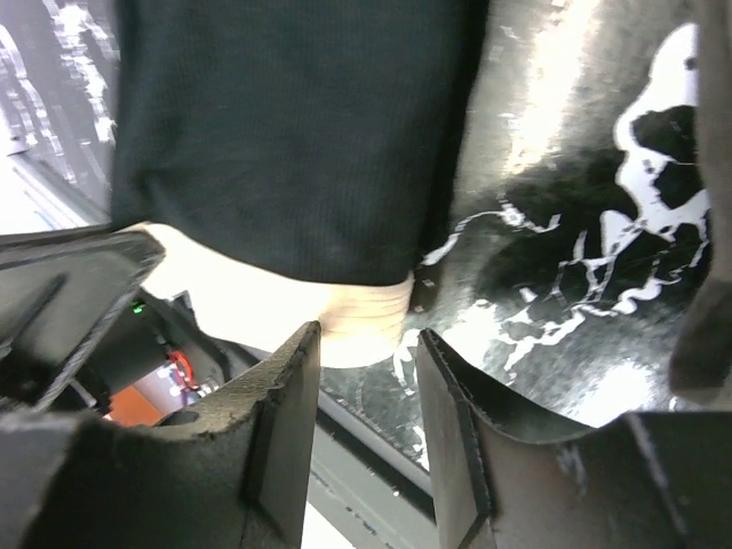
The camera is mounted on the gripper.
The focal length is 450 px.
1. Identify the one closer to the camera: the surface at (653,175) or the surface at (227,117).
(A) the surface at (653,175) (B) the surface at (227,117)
A
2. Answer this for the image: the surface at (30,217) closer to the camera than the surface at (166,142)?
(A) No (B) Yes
A
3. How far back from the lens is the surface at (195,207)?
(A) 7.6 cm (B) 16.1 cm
B
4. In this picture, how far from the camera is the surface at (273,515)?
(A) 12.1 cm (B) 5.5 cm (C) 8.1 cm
C
